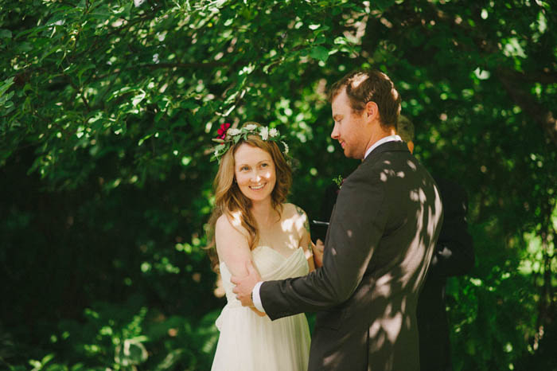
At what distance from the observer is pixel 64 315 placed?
6574mm

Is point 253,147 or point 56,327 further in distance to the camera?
point 56,327

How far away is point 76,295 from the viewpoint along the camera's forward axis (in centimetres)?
667

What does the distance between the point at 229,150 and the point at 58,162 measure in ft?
6.91

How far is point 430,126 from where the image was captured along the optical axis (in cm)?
541

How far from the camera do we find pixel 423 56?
499cm

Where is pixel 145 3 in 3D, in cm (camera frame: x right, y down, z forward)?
(-99, -136, 367)

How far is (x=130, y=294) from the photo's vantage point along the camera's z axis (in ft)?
22.4

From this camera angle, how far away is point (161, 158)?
438 cm

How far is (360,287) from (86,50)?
7.77 feet

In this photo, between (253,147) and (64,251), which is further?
(64,251)

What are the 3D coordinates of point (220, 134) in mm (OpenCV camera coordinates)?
(-339, -302, 2893)

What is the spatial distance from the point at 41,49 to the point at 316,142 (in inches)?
110

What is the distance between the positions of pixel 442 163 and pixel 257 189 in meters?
3.68

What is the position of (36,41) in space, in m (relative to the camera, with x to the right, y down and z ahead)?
(-1.53, -0.91, 3.11)

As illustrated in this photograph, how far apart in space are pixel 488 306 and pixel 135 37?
3.50 metres

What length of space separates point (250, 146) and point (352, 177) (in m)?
0.82

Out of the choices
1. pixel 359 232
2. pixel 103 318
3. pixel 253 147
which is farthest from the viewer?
pixel 103 318

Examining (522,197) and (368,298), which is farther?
(522,197)

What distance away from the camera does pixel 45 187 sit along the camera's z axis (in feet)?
18.1

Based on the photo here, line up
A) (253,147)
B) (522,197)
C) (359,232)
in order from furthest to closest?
(522,197) → (253,147) → (359,232)

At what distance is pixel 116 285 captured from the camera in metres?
6.86

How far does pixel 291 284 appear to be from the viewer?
7.23 feet
